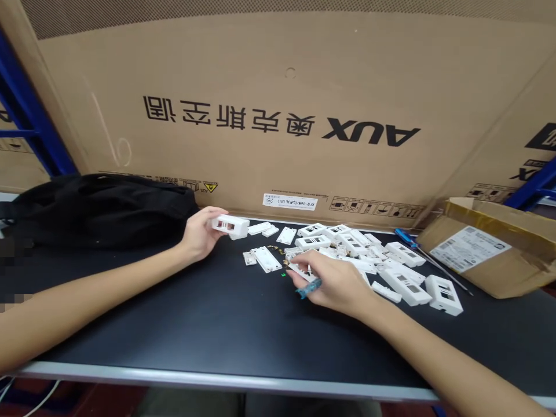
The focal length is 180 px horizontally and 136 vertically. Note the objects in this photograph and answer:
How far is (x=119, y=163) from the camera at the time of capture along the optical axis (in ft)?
1.473

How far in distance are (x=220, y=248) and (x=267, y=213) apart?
0.196 metres

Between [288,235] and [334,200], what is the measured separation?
0.173 meters

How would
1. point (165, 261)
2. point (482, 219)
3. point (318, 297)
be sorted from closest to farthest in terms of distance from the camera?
point (318, 297), point (165, 261), point (482, 219)

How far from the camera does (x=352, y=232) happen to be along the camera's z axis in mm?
500

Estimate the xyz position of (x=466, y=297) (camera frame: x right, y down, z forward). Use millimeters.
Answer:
(363, 226, 362)

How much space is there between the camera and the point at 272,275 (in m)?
0.338

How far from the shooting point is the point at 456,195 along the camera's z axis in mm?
476

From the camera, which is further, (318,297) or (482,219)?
(482,219)

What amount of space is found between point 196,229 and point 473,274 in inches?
22.27

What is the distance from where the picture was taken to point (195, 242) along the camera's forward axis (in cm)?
30.1

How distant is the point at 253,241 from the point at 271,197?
0.160 m

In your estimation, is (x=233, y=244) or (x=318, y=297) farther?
(x=233, y=244)

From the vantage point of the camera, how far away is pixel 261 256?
372 millimetres

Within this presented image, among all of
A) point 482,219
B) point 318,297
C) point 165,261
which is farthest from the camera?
point 482,219

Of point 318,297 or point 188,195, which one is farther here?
point 188,195

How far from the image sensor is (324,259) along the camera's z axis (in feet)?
0.806

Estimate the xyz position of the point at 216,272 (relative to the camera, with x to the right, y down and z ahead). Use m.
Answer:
(-0.110, 0.150, 0.326)

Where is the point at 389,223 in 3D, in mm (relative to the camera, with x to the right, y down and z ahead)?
(328, 59, 547)

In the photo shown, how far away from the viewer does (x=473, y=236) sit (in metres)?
0.389

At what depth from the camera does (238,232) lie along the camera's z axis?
319 millimetres

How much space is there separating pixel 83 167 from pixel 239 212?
41.3 centimetres

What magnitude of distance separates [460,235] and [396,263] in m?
0.162
